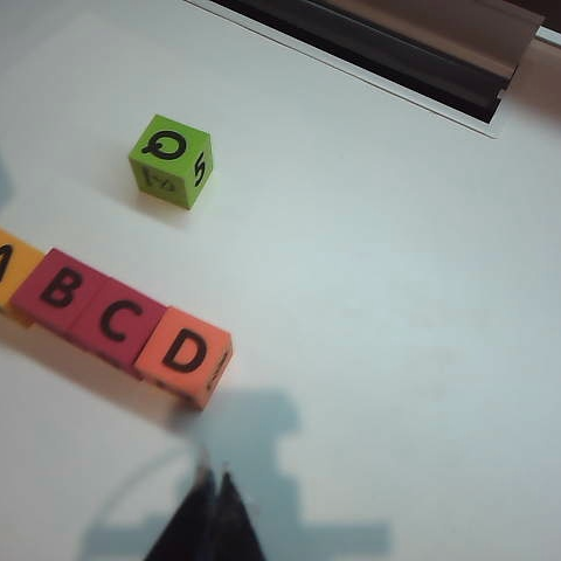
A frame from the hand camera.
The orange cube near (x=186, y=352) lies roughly 11.1 inches from the fingertips.
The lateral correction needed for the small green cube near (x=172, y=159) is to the left.
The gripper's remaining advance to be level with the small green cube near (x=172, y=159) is 14.3 inches.
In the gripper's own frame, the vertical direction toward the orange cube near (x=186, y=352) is down.
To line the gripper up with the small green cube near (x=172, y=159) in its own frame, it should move 3.0 inches left and 2.5 inches down.
